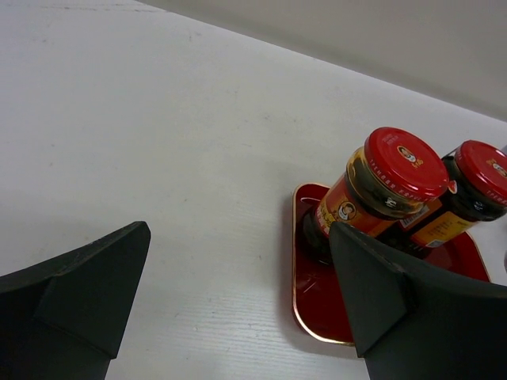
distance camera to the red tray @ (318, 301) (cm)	27.9
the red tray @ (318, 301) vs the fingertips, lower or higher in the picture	lower
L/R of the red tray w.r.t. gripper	right
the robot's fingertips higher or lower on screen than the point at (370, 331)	higher
